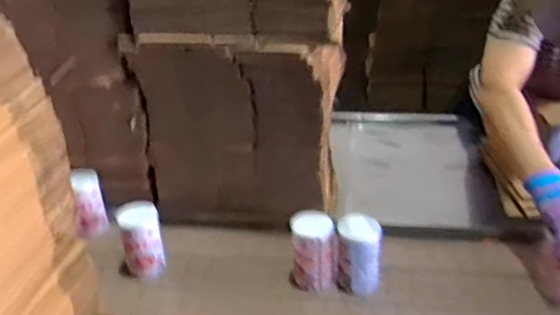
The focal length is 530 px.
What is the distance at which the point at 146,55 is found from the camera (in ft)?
2.793

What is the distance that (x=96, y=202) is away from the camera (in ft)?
3.221

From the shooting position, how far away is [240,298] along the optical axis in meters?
0.853

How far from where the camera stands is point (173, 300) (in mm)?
853

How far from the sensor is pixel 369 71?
2833 mm

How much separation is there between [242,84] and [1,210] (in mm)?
435

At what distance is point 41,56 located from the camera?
901mm

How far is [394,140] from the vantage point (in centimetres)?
123.5

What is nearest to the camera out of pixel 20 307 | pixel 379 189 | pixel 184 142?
pixel 20 307

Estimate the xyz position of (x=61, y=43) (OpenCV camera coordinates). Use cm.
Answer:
(-36.8, -19.2, 89.4)

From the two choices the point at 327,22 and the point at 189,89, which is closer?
the point at 327,22

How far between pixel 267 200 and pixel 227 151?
0.125 meters

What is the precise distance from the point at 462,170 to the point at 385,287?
1.705ft

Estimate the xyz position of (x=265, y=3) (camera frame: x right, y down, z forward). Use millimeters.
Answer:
(-21, -228, 786)

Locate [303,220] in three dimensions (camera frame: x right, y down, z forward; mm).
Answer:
(37, 99, 837)

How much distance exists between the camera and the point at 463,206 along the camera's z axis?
47.84 inches

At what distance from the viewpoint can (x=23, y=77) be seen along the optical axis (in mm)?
543

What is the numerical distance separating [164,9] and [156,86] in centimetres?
13.3

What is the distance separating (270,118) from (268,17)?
0.586 ft

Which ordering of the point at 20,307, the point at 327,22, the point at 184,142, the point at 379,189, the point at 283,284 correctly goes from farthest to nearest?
the point at 379,189, the point at 184,142, the point at 283,284, the point at 327,22, the point at 20,307

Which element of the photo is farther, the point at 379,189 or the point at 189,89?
the point at 379,189

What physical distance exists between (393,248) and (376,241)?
0.363 feet

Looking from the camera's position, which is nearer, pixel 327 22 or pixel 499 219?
pixel 327 22
